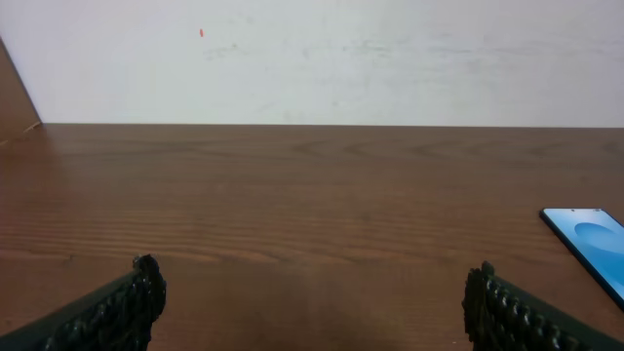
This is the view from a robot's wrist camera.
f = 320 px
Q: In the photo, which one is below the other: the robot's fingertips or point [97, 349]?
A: Point [97, 349].
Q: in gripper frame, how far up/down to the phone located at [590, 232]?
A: Down: 0.136 metres.
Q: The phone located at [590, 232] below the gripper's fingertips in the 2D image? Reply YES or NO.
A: NO.
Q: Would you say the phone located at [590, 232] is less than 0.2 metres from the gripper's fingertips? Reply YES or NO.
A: NO.
